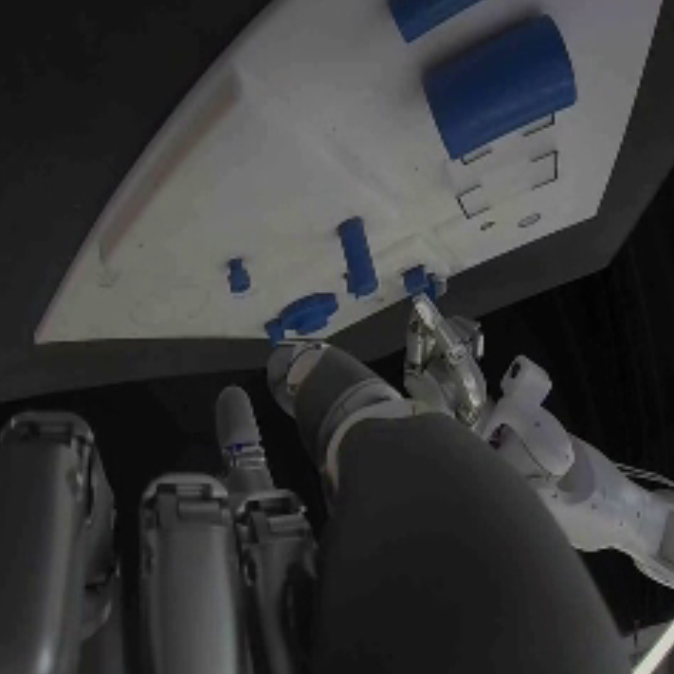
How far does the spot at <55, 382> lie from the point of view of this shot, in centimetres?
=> 30.6 cm, roughly.
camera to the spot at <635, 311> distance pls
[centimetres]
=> The camera is 127.3 cm from the spot at <635, 311>.
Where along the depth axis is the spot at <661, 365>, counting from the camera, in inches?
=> The spot at <661, 365> sits about 49.2 in away.
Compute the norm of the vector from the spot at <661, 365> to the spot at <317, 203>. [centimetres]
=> Best guess: 168.9 cm.
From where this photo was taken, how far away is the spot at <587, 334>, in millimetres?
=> I'd estimate 1372 mm.
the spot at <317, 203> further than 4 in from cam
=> yes
